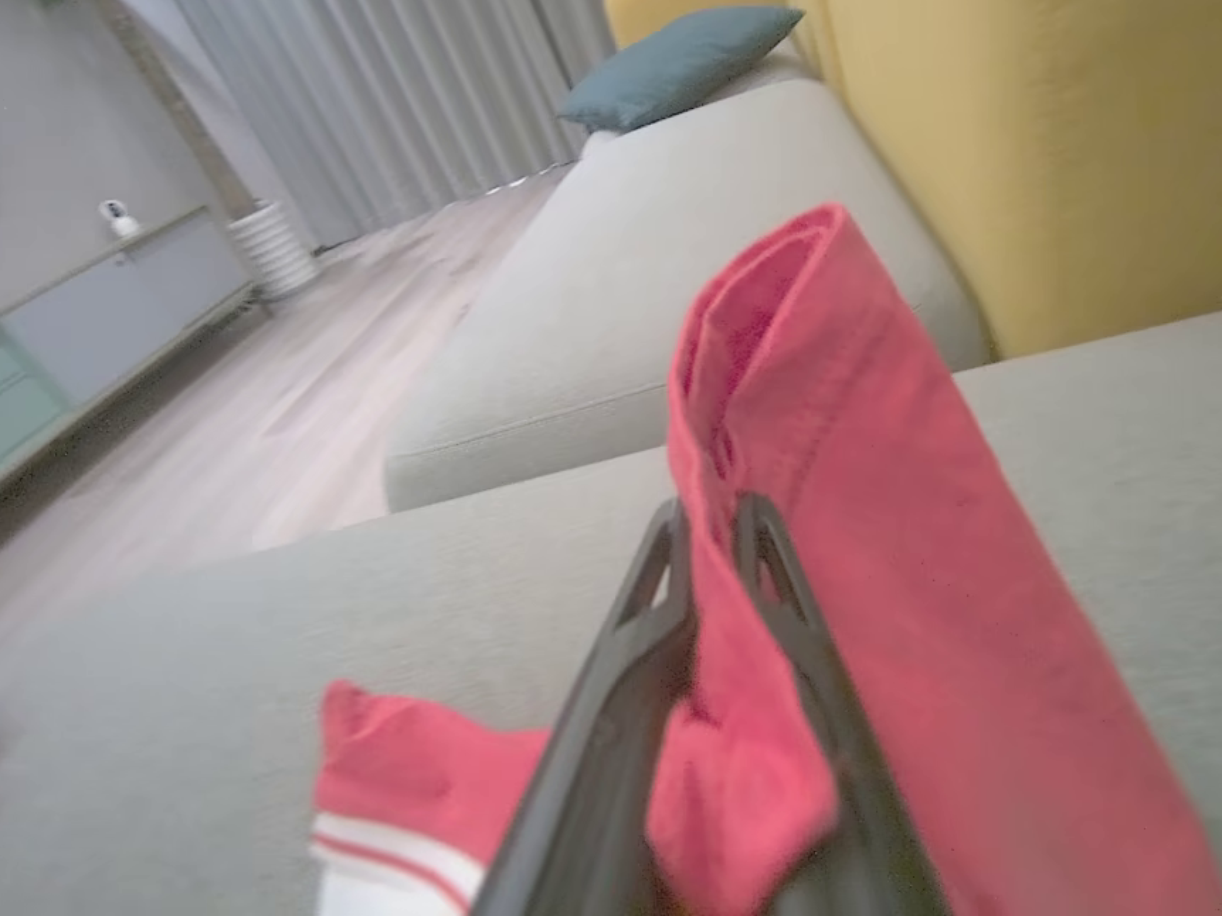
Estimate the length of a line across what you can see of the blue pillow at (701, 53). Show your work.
Actual size ≈ 51.7 cm
Endpoints: (579, 123), (784, 7)
Size in pixels = √((784 − 579)² + (123 − 7)²) = 236 px
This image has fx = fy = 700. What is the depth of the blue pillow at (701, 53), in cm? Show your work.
Depth = focal length × actual size / size in pixels = 700 × 51.7 / 236 = 153.3 cm
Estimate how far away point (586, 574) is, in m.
0.331
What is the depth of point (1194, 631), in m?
0.214
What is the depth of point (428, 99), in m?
3.422
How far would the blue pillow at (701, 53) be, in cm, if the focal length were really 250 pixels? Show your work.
Depth = focal length × actual size / size in pixels = 250 × 51.7 / 236 = 54.8 cm
